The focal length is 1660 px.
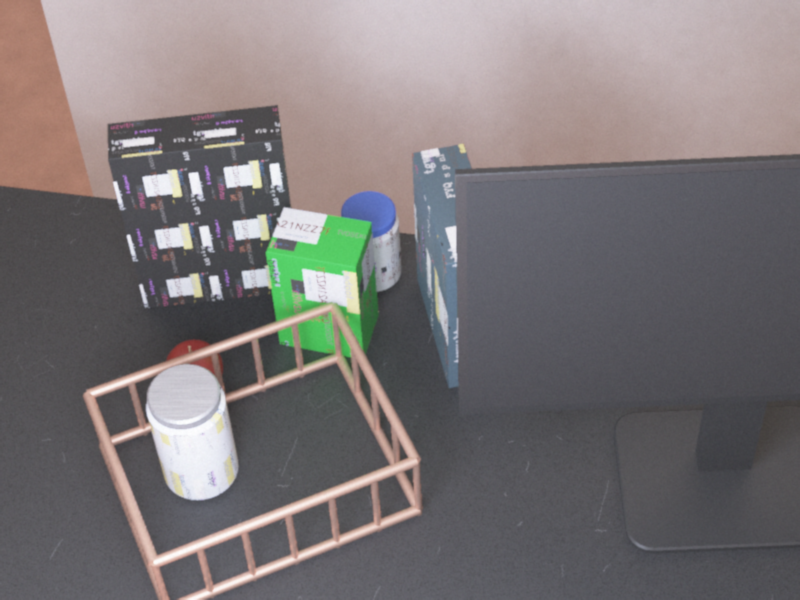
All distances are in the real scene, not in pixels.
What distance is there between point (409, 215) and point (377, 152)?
0.136m

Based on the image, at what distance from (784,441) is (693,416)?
0.321 ft

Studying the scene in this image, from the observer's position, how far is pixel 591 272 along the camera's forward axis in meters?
1.454

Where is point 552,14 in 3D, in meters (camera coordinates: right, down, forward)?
(0.195, -0.364, 2.118)

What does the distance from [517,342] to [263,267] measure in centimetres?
43.9

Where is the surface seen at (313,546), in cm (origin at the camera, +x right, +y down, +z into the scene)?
(-8.8, 25.1, 168.8)

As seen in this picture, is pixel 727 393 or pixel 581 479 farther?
pixel 581 479

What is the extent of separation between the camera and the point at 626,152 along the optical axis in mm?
2287

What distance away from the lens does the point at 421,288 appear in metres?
1.894

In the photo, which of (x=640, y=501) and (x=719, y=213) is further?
(x=640, y=501)

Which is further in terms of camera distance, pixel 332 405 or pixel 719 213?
pixel 332 405

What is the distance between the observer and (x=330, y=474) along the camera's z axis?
1.755 meters

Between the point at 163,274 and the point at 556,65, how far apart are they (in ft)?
2.088

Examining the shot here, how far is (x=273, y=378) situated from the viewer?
5.976 ft

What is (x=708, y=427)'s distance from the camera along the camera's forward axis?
1.666m

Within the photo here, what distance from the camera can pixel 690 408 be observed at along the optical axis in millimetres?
1791

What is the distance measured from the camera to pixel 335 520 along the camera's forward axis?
5.438 feet

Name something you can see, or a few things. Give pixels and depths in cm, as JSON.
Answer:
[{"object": "jar", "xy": [192, 431], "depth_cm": 164.3}]
